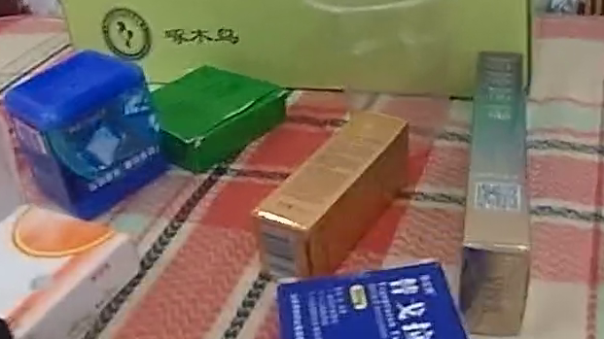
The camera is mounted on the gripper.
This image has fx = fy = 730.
Someone directly behind the camera, looking where it looks, wants to face the blue medicine box at (85, 123). Should they turn left or right?
Left.
If this photo were rotated 90 degrees counterclockwise, would the blue medicine box at (85, 123) end up nearer the top or bottom?
Bottom.
